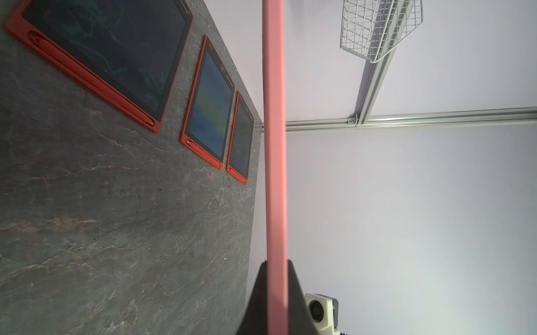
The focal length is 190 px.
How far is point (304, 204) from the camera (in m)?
0.715
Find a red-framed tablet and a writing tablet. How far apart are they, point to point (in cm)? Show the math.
Red-framed tablet: pixel (205, 124), depth ≈ 37.7 cm
Writing tablet: pixel (243, 119), depth ≈ 57.1 cm
Gap in the image plane ≈ 7.2 cm
Depth gap = 57.1 - 37.7 = 19.4 cm
Distance = sqrt(gap in the image plane^2 + depth gap^2) = sqrt(7.2^2 + 19.4^2) = 20.7 cm
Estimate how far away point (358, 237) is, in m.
0.648
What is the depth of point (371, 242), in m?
0.635
